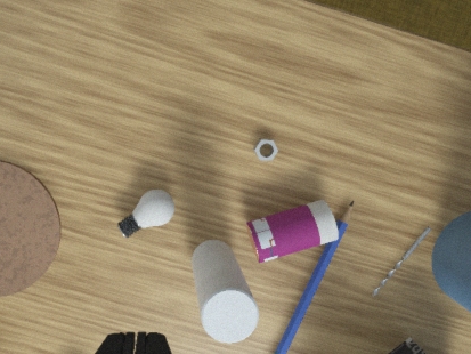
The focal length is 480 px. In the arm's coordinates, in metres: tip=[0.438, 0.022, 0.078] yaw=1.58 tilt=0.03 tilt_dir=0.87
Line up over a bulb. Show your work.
Bulb: at (148, 212)
Spot straight below the gripper: (150, 205)
Offset right in the image ≈ -0.001 m
Offset up in the image ≈ -0.005 m
Image right, in the arm's axes = (cos(yaw), sin(yaw)) = (cos(1.58), sin(1.58)) = (-0.009, 1.000)
Image up, in the arm's axes = (-sin(yaw), cos(yaw)) = (-1.000, -0.009)
Move = offset right × image right + offset up × image up = -0.001 × (-0.009, 1.000) + (-0.005) × (-1.000, -0.009) = (0.005, -0.001) m
Target = tip + move = (0.438, 0.022) + (0.005, -0.001) = (0.443, 0.021) m
Distance to move = √(0.005² + (-0.001)²) = 0.005 m
Lined up already (within 0.02 m)? 0.005 < 0.02, so yes
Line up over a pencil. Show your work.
Pencil: at (313, 284)
Spot straight below the gripper: (150, 205)
Offset right in the image ≈ 0.103 m
Offset up in the image ≈ -0.058 m
Image right, in the arm's axes = (cos(yaw), sin(yaw)) = (cos(1.58), sin(1.58)) = (-0.009, 1.000)
Image up, in the arm's axes = (-sin(yaw), cos(yaw)) = (-1.000, -0.009)
Move = offset right × image right + offset up × image up = 0.103 × (-0.009, 1.000) + (-0.058) × (-1.000, -0.009) = (0.057, 0.104) m
Target = tip + move = (0.438, 0.022) + (0.057, 0.104) = (0.495, 0.126) m
Distance to move = √(0.057² + 0.104²) = 0.119 m
Lined up already (within 0.02 m)? 0.119 ≥ 0.02, so no
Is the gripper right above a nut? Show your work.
Nut: at (271, 152)
Spot straight below the gripper: (150, 205)
Offset right in the image ≈ 0.076 m
Offset up in the image ≈ 0.028 m
Image right, in the arm's axes = (cos(yaw), sin(yaw)) = (cos(1.58), sin(1.58)) = (-0.009, 1.000)
Image up, in the arm's axes = (-sin(yaw), cos(yaw)) = (-1.000, -0.009)
Move = offset right × image right + offset up × image up = 0.076 × (-0.009, 1.000) + 0.028 × (-1.000, -0.009) = (-0.029, 0.076) m
Target = tip + move = (0.438, 0.022) + (-0.029, 0.076) = (0.409, 0.098) m
Distance to move = √((-0.029)² + 0.076²) = 0.081 m
Lined up (within 0.02 m)? 0.081 ≥ 0.02, so no
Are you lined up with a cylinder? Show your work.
Cylinder: at (222, 292)
Spot straight below the gripper: (150, 205)
Offset right in the image ≈ 0.036 m
Offset up in the image ≈ -0.030 m
Image right, in the arm's axes = (cos(yaw), sin(yaw)) = (cos(1.58), sin(1.58)) = (-0.009, 1.000)
Image up, in the arm's axes = (-sin(yaw), cos(yaw)) = (-1.000, -0.009)
Move = offset right × image right + offset up × image up = 0.036 × (-0.009, 1.000) + (-0.030) × (-1.000, -0.009) = (0.030, 0.036) m
Target = tip + move = (0.438, 0.022) + (0.030, 0.036) = (0.468, 0.058) m
Distance to move = √(0.030² + 0.036²) = 0.047 m
Lined up (within 0.02 m)? 0.047 ≥ 0.02, so no
